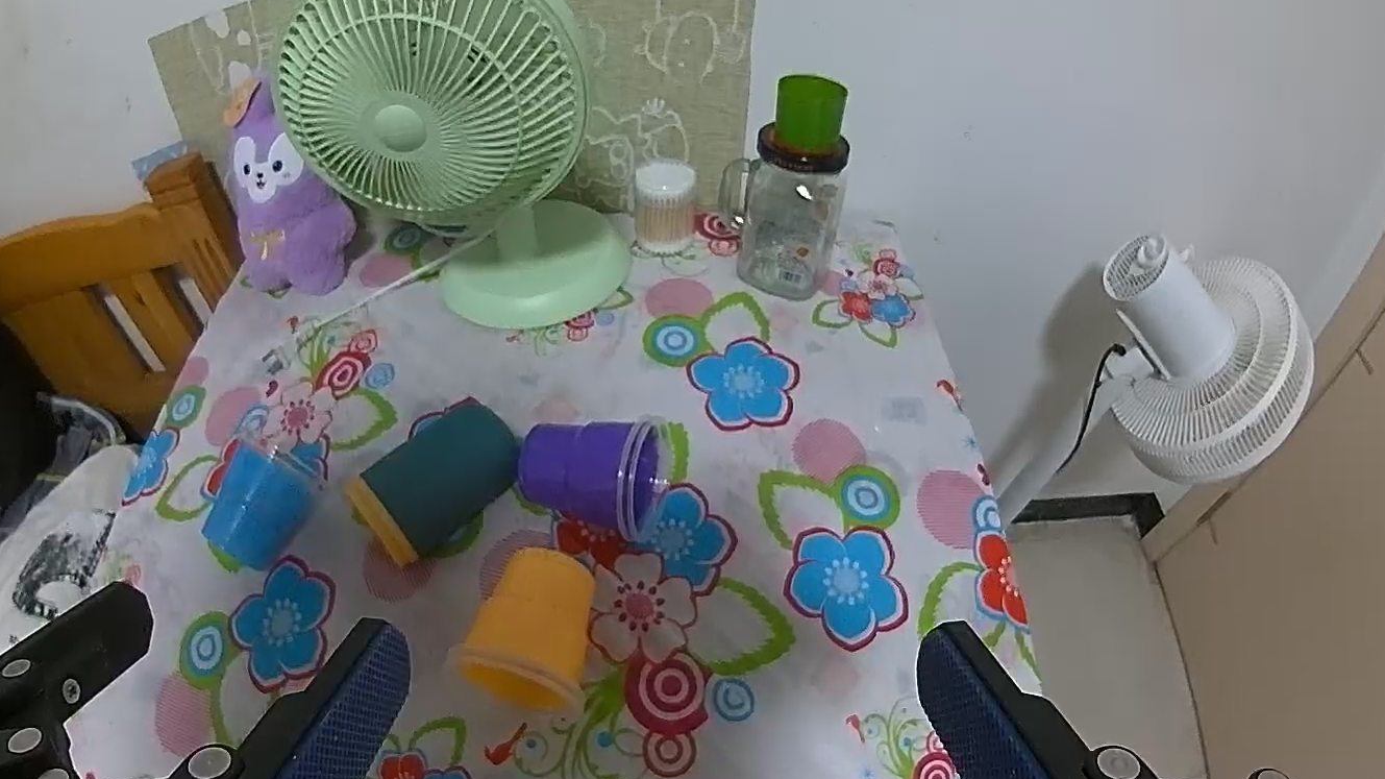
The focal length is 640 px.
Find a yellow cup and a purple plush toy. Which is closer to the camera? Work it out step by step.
Yellow cup: at (524, 643), depth ≈ 30.9 cm
Purple plush toy: at (293, 224), depth ≈ 51.2 cm
Comparison: 30.9 < 51.2
Closer: yellow cup
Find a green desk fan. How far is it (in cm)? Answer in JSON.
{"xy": [433, 93], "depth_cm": 31.7}
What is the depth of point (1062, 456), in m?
0.739
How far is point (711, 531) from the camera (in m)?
0.421
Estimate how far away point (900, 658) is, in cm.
36.7
